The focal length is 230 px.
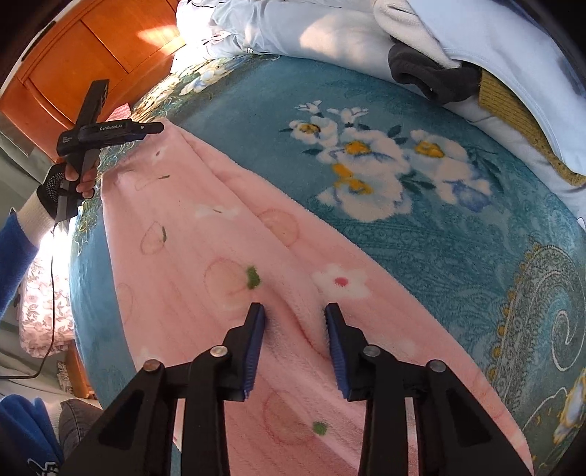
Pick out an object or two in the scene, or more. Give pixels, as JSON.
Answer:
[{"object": "orange wooden headboard", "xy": [92, 48]}]

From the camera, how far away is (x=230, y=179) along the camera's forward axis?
19.7 centimetres

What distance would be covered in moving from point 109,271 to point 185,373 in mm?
281

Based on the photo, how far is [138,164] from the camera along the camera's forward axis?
25.6 centimetres

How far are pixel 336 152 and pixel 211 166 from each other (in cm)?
13.0

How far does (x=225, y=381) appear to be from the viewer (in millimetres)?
66

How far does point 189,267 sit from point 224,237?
0.037 meters

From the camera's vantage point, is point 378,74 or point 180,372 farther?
point 378,74

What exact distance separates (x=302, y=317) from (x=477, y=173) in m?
0.218

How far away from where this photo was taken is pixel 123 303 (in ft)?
0.559

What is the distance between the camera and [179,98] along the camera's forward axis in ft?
1.298

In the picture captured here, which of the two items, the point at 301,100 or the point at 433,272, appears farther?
the point at 301,100

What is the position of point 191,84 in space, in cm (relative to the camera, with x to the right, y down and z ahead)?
(-25.1, -41.5, 40.1)

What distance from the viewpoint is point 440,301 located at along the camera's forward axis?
0.140m

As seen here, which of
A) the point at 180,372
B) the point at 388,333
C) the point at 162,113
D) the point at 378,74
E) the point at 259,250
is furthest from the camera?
the point at 162,113

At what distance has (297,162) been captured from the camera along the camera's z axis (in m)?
0.226

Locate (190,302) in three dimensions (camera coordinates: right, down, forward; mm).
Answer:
(-76, 37, 153)

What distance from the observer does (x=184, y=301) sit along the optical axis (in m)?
0.155
